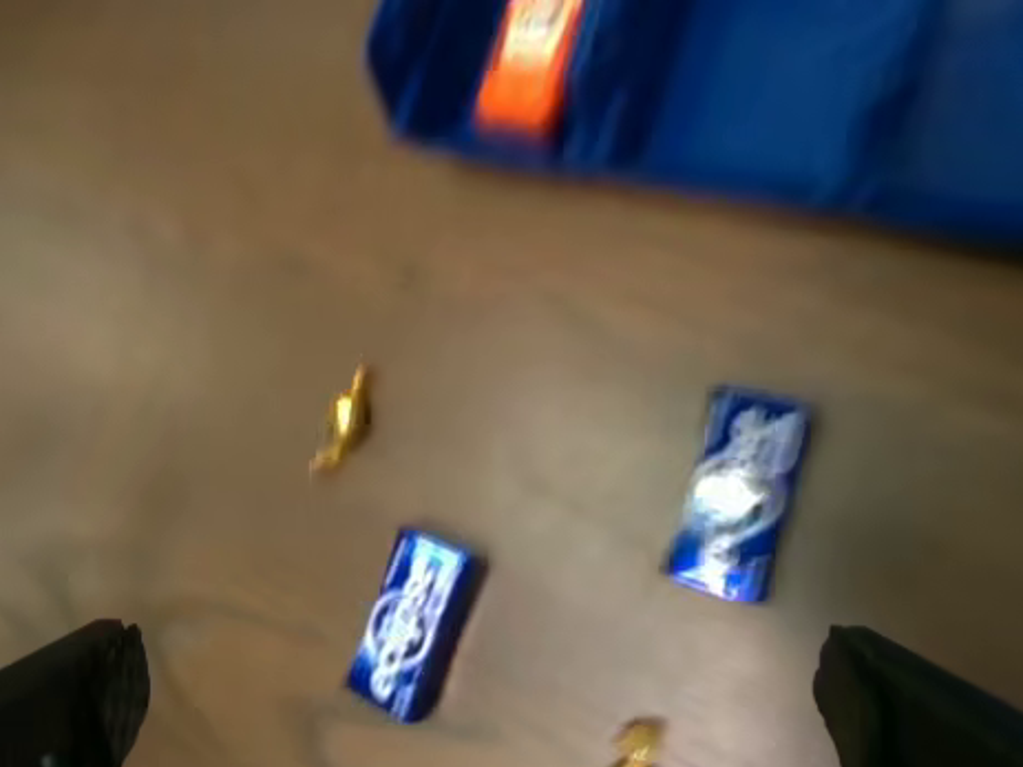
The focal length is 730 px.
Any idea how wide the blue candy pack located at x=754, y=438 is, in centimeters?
My estimate is 3.4 cm.
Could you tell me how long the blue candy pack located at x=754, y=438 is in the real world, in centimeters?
Roughly 7.6 cm.
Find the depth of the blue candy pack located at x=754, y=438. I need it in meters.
About 0.262 m.
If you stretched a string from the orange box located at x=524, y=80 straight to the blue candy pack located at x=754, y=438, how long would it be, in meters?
Best guess: 0.173 m.
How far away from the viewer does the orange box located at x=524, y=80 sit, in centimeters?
Approximately 30.1 cm.
